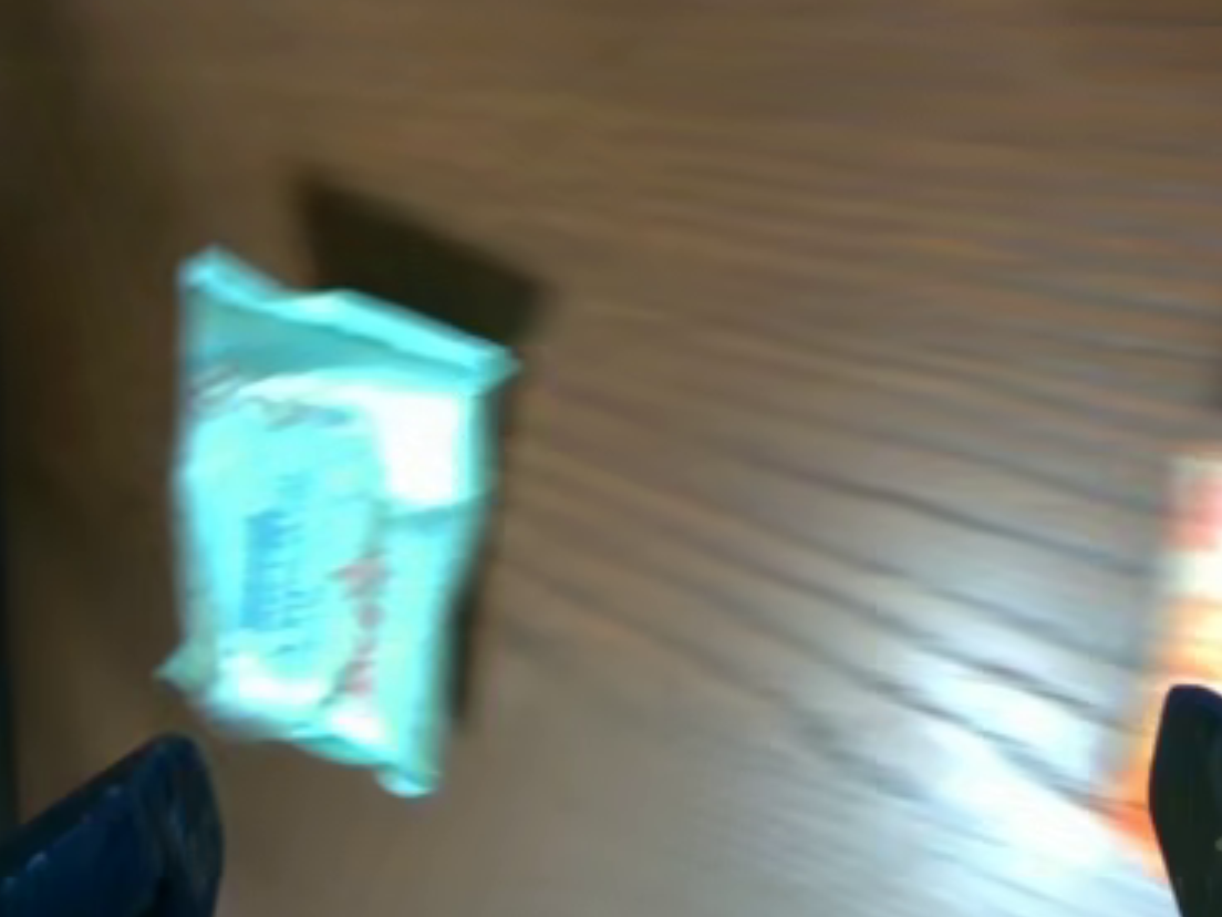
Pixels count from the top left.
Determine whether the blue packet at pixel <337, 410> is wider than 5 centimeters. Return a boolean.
True

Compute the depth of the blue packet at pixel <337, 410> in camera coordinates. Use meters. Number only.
0.241

